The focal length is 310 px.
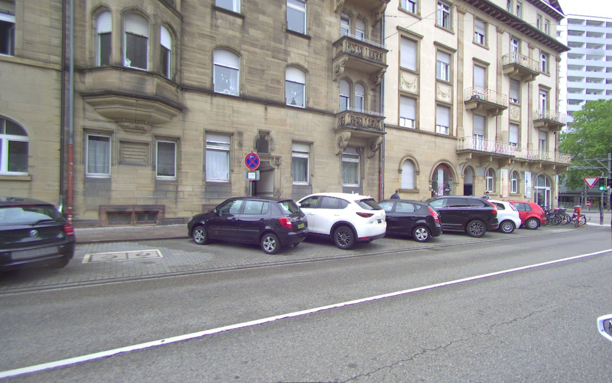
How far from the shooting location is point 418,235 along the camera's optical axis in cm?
1152

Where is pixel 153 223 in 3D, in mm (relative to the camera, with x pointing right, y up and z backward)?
(-6037, -1128, -12253)

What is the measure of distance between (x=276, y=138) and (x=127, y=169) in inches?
253

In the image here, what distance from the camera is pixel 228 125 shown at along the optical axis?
45.6ft

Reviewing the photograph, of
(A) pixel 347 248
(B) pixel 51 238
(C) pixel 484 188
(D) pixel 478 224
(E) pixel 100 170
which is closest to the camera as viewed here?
(B) pixel 51 238

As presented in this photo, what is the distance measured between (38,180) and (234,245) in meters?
7.33

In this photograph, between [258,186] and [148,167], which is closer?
[148,167]

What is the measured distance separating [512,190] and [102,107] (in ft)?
97.0

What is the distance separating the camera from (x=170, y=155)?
13.4 metres

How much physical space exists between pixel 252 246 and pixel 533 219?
15.4 metres

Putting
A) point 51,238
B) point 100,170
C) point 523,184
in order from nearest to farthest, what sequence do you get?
1. point 51,238
2. point 100,170
3. point 523,184

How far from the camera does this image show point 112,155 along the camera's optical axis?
11654 millimetres

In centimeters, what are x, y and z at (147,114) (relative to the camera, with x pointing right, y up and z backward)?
(-602, 283, -1172)

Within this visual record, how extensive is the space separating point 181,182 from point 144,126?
247 centimetres

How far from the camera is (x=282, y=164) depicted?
1535 cm

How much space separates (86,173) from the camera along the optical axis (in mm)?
11499

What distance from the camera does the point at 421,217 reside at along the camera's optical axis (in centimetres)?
1156

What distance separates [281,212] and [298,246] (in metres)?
1.39

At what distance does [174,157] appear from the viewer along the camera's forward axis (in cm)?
1299

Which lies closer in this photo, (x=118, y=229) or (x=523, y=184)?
(x=118, y=229)

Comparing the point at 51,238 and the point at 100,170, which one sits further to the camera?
the point at 100,170

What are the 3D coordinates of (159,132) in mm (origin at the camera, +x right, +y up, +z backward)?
(-5935, 2342, -12482)

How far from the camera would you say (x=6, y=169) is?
1037cm
